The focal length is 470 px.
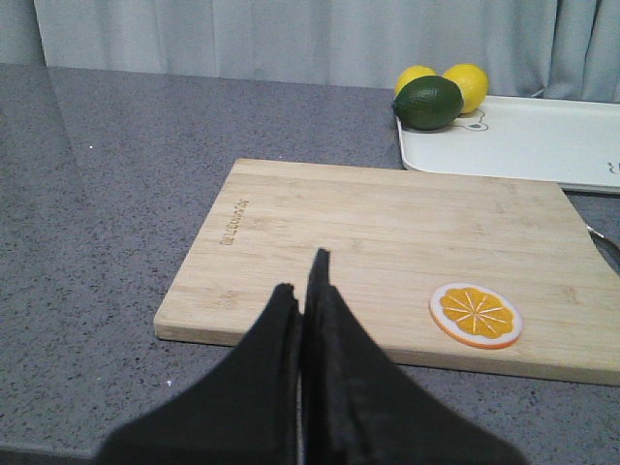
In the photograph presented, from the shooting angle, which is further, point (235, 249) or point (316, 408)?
point (235, 249)

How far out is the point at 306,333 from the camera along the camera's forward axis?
0.386ft

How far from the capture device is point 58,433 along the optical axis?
0.254 metres

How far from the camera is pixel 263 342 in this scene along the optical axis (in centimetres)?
8.9

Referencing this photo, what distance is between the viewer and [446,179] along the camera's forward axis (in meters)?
0.479

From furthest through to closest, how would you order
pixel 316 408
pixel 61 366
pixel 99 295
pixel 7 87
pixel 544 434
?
1. pixel 7 87
2. pixel 99 295
3. pixel 61 366
4. pixel 544 434
5. pixel 316 408

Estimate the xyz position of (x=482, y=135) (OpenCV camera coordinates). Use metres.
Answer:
(0.224, -0.099, 0.620)

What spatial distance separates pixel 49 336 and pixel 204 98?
1.541 ft

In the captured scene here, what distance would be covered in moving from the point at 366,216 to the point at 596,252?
7.28 inches

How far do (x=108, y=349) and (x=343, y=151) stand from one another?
0.351 m

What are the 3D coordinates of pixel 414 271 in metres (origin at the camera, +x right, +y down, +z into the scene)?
(0.077, 0.045, 0.355)

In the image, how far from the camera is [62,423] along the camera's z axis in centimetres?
25.9

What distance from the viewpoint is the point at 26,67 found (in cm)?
80.3

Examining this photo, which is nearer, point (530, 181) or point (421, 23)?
point (530, 181)

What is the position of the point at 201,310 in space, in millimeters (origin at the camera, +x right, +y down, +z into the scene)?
(-72, 65, 313)

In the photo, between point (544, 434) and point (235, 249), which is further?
point (235, 249)

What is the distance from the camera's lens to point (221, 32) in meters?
0.756

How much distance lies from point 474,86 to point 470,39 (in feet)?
0.432

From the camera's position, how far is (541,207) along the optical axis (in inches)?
17.31

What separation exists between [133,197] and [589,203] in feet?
1.485

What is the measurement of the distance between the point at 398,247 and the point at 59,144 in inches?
16.35

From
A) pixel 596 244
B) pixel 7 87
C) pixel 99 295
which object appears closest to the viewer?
pixel 99 295

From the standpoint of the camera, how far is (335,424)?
7.1 centimetres
